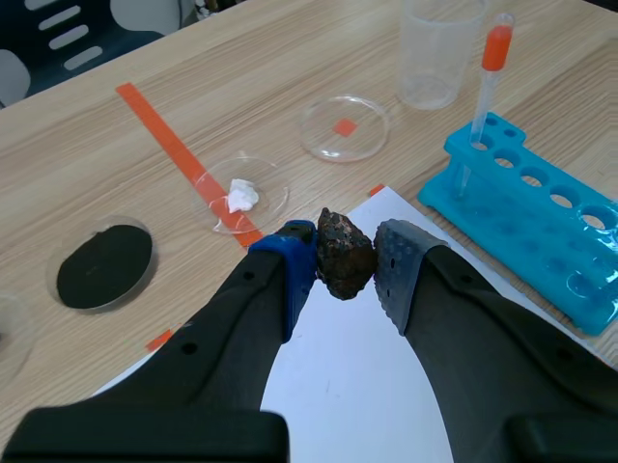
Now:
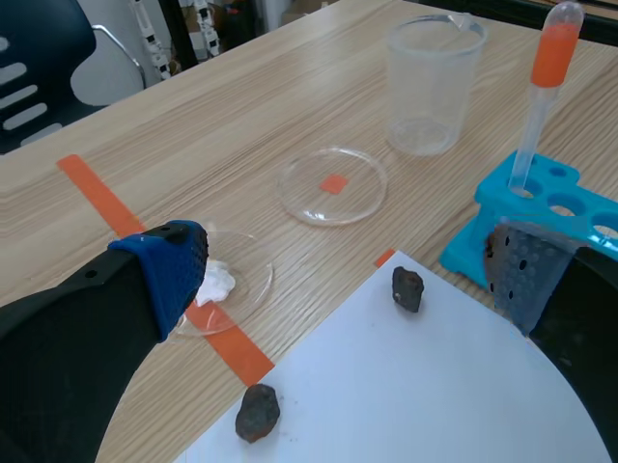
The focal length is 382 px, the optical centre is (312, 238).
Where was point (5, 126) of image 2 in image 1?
[50, 46]
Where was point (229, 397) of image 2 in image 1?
hidden
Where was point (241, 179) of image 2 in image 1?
[269, 117]
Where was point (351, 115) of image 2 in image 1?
[368, 66]
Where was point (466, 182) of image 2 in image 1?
hidden
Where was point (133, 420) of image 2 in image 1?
[182, 284]
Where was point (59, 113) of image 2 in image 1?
[100, 36]
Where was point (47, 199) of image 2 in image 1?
[110, 120]
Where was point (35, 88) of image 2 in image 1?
[78, 9]
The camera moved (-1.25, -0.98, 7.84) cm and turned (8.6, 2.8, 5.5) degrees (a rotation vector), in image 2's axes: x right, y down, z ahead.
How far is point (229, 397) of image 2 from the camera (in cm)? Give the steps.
Same point in image 1: hidden, so can't triangulate
Estimated depth ≈ 21.3 cm
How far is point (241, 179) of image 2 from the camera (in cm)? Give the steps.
Same point in image 1: (269, 117)
Lens distortion: small
Without the rotation = (269, 117) rotated by (-8.6, -2.8, -5.5) degrees = (243, 182)
Parallax in y = 182 − 179 = 3 px, too small to triangulate
Estimated depth ≈ 33.8 cm
